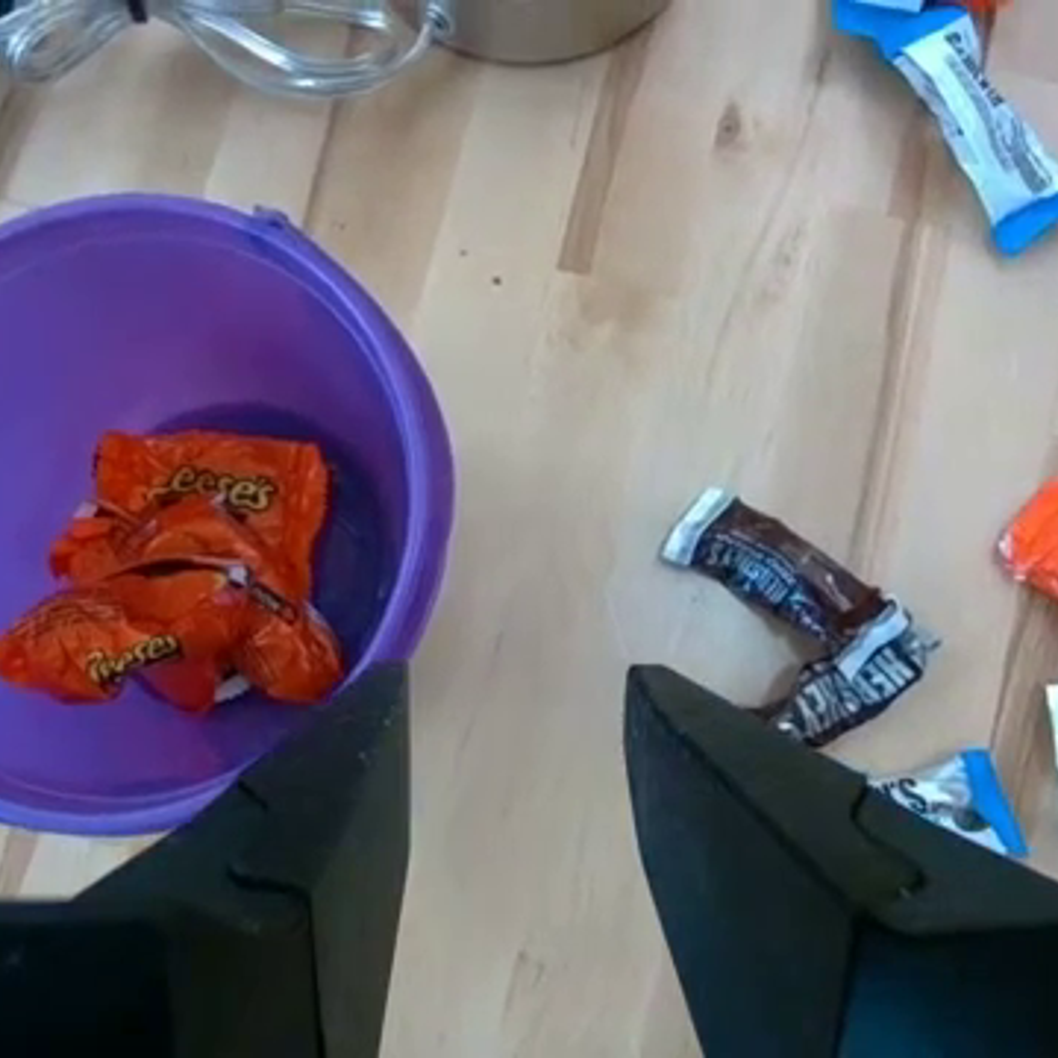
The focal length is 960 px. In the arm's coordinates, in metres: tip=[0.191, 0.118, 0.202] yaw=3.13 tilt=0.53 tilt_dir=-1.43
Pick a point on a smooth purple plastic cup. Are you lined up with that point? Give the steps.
Smooth purple plastic cup: at (148, 312)
Spot straight below the gripper: (525, 708)
Gap right in the image ≈ -0.104 m
Gap up in the image ≈ 0.111 m
Image right, in the arm's axes = (cos(yaw), sin(yaw)) = (cos(3.13), sin(3.13)) = (-1.000, 0.012)
Image up, in the arm's axes = (-sin(yaw), cos(yaw)) = (-0.012, -1.000)
Move = gap right * image right + gap up * image up = -0.104 * (-1.000, 0.012) + 0.111 * (-0.012, -1.000) = (0.103, -0.112) m
Target = tip + move = (0.191, 0.118) + (0.103, -0.112) = (0.294, 0.006) m
Length of the move = sqrt(0.103^2 + (-0.112)^2) = 0.152 m
Lined up (within 0.02 m)? 0.152 >= 0.02, so no
